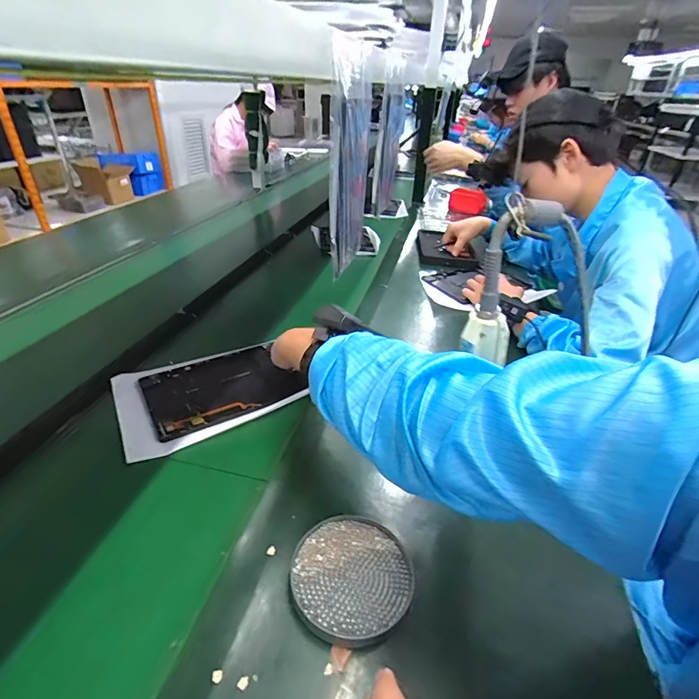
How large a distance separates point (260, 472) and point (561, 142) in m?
0.83

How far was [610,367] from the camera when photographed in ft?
0.91

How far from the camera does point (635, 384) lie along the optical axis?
0.22m

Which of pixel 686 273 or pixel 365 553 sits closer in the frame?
pixel 365 553

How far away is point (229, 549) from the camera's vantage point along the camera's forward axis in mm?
422

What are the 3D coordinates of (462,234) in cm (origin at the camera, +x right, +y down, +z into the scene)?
(31.6, -32.1, 115.0)

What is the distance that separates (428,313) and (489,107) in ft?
7.01

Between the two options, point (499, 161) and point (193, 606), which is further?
point (499, 161)

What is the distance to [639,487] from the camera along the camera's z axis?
0.20 metres

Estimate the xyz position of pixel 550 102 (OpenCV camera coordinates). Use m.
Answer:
(0.378, -0.464, 0.776)

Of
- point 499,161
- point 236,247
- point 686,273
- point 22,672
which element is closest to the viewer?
point 22,672

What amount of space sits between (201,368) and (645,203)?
83.9 cm

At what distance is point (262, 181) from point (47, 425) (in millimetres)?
1501

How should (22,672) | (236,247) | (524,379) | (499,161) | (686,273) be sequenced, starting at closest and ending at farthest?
(524,379) < (22,672) < (686,273) < (499,161) < (236,247)

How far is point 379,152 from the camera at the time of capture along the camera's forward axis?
2.789ft

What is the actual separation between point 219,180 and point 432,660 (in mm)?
2790

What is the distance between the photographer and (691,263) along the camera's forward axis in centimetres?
71.8

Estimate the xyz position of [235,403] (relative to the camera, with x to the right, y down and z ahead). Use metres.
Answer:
(-0.169, 0.080, 0.611)

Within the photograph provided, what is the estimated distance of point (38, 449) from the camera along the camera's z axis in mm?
634

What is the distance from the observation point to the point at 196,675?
1.079ft

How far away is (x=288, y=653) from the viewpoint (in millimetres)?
348

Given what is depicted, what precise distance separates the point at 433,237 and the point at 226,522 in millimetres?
1060

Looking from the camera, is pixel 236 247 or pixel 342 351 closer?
pixel 342 351
